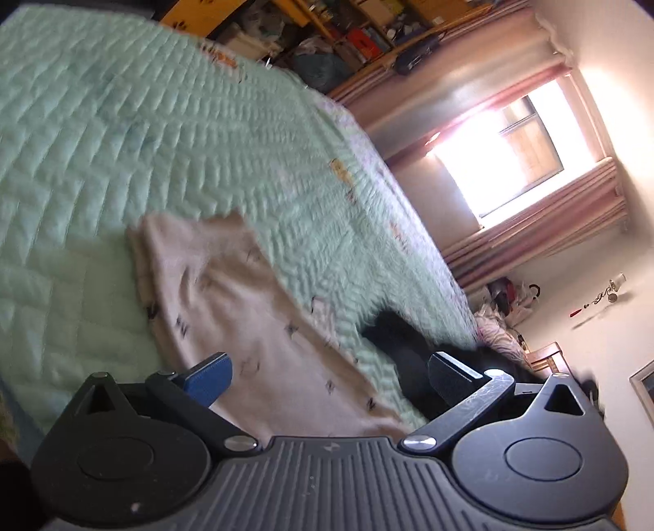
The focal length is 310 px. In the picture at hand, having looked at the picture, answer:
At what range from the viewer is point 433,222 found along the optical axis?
8.305 ft

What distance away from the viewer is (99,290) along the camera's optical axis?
0.361ft

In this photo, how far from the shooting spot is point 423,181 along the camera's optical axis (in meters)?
2.38

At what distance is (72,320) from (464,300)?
6.457ft

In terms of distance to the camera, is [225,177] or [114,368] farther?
[225,177]

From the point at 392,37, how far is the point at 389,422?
2.34 meters

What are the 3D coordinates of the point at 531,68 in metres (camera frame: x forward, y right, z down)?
(1.649, 1.681, -1.787)

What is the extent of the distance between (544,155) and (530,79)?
1.18 meters

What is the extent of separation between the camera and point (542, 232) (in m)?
2.28

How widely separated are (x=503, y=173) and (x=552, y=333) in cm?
165.6

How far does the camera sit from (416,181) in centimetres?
238.2

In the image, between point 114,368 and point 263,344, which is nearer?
point 114,368

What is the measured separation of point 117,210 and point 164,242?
0.04 meters

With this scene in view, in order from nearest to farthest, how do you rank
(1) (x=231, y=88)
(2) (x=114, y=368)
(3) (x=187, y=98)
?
(2) (x=114, y=368), (3) (x=187, y=98), (1) (x=231, y=88)

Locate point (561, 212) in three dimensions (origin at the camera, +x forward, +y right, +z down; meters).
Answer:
(2.152, 2.111, -0.642)

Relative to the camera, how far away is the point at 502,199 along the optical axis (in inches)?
102.28

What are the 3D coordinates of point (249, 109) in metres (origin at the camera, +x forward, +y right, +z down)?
(0.365, -0.112, -0.240)

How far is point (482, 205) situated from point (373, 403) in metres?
2.82

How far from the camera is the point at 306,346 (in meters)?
0.23

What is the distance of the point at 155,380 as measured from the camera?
0.08m

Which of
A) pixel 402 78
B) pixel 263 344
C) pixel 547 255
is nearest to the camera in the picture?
pixel 263 344

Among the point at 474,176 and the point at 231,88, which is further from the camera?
the point at 474,176

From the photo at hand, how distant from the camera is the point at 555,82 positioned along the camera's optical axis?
5.682 ft
